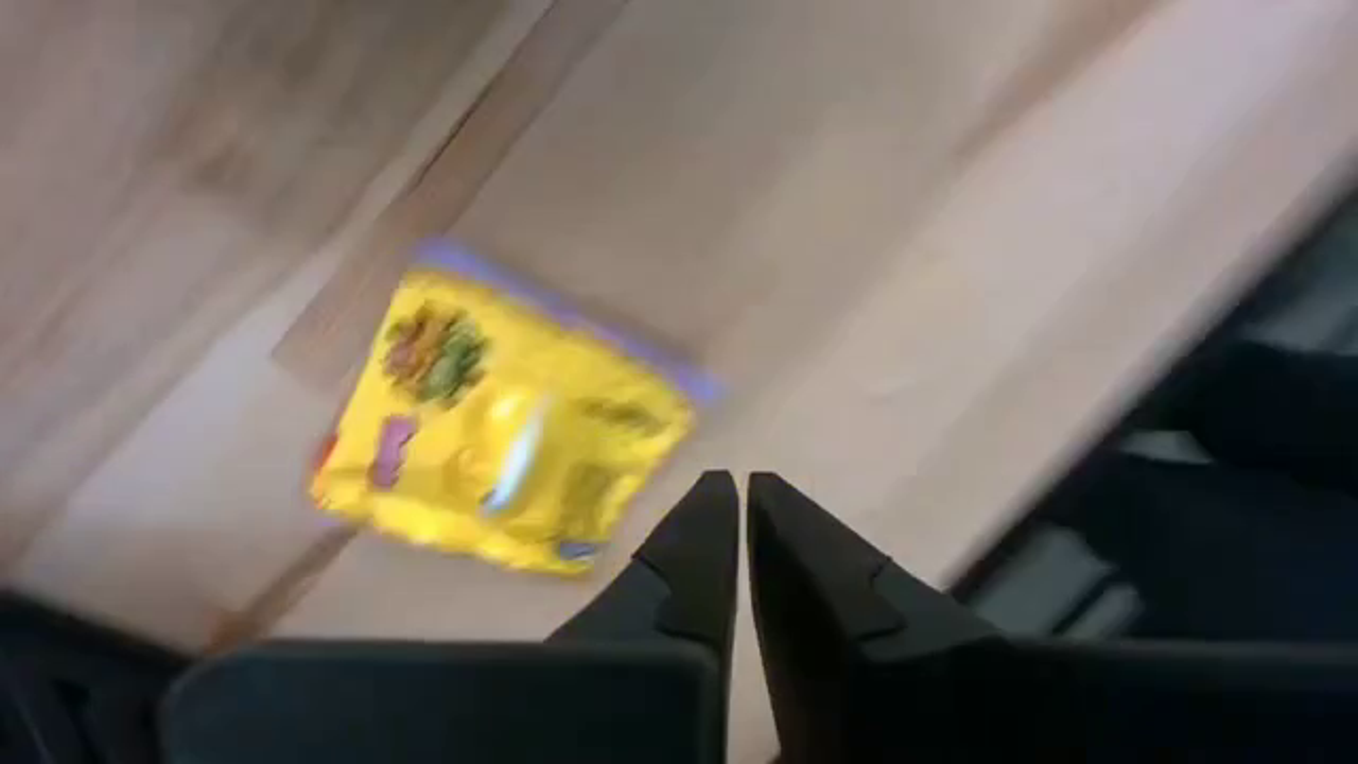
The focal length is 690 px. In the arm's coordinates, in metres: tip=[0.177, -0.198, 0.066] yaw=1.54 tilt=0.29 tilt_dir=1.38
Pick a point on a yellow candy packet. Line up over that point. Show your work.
Yellow candy packet: pixel (516, 417)
Spot straight below the gripper: (637, 350)
Gap right in the picture ≈ -0.033 m
Gap up in the picture ≈ -0.010 m
Picture right, in the arm's axes = (cos(yaw), sin(yaw)) = (cos(1.54), sin(1.54)) = (0.031, 1.000)
Picture up, in the arm's axes = (-sin(yaw), cos(yaw)) = (-1.000, 0.031)
Move = gap right × picture right + gap up × picture up = -0.033 × (0.031, 1.000) + (-0.010) × (-1.000, 0.031) = (0.009, -0.033) m
New position = tip + move = (0.177, -0.198) + (0.009, -0.033) = (0.186, -0.231) m
Length of the move = √(0.009² + (-0.033)²) = 0.034 m
Already lined up (within 0.02 m)? 0.034 ≥ 0.02, so no
